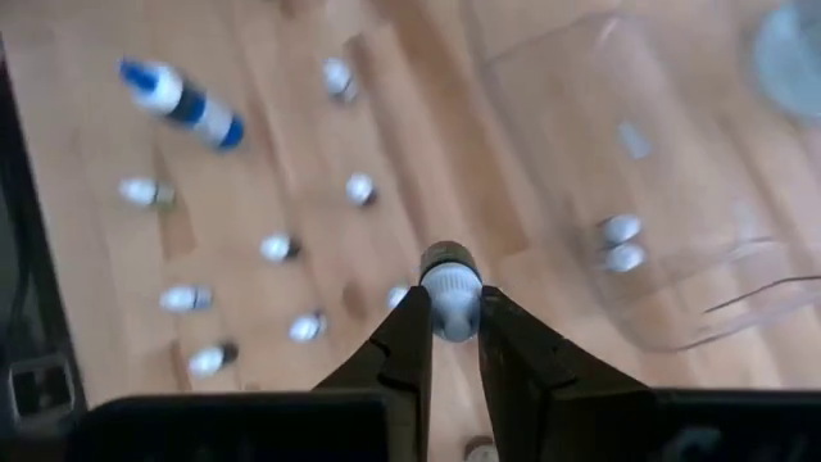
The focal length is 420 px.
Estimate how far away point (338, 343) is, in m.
0.34
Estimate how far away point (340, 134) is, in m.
0.36
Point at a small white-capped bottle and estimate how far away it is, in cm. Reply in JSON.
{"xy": [184, 299], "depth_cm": 31.9}
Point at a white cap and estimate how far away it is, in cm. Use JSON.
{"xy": [625, 256], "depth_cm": 28.9}
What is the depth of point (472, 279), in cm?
11.2
